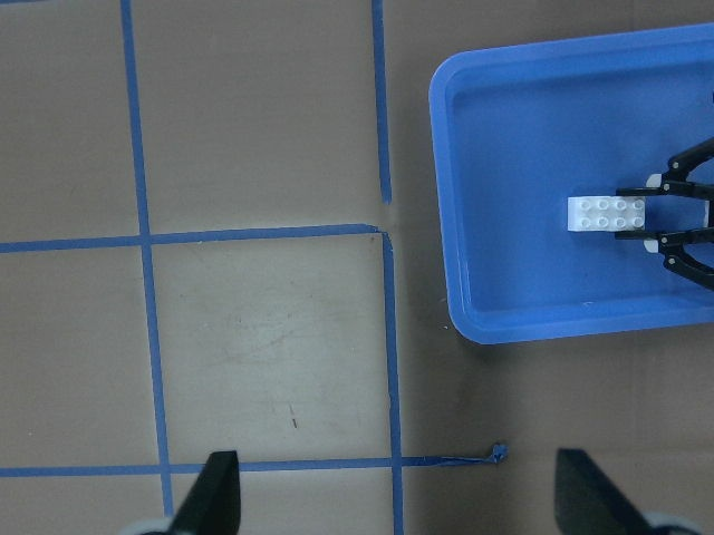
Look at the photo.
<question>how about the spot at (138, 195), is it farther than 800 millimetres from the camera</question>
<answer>nope</answer>
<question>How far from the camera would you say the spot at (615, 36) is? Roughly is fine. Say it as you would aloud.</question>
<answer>four hundred fifty-seven millimetres</answer>
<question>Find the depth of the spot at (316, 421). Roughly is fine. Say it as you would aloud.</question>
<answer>five hundred thirty-three millimetres</answer>
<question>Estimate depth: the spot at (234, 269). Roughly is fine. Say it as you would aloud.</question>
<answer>five hundred twenty-one millimetres</answer>
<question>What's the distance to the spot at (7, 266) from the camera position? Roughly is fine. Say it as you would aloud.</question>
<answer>five hundred twenty-nine millimetres</answer>
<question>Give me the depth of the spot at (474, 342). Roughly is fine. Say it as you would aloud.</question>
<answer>five hundred eighteen millimetres</answer>
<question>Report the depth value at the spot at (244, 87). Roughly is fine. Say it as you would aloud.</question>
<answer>five hundred four millimetres</answer>
